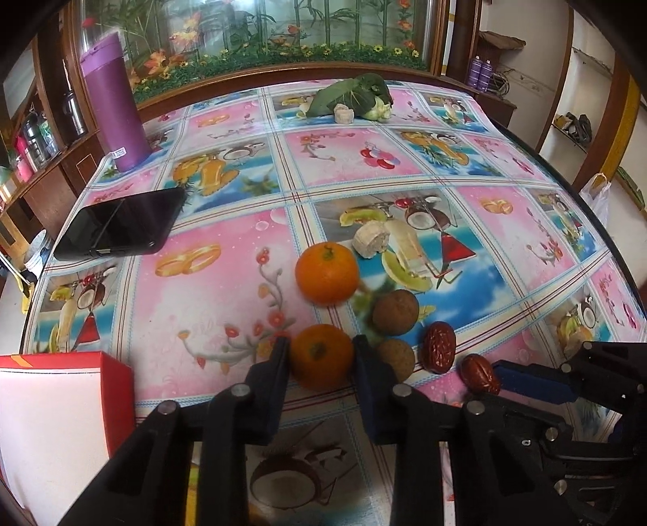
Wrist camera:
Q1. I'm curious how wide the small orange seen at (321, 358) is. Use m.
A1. Approximately 0.028 m.

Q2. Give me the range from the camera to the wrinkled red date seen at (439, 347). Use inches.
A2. Approximately 4.5 in.

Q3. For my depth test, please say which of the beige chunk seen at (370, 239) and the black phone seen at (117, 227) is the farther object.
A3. The black phone.

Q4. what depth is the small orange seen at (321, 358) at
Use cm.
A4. Approximately 10.1 cm.

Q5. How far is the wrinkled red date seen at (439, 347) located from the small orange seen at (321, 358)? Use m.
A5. Approximately 0.062 m.

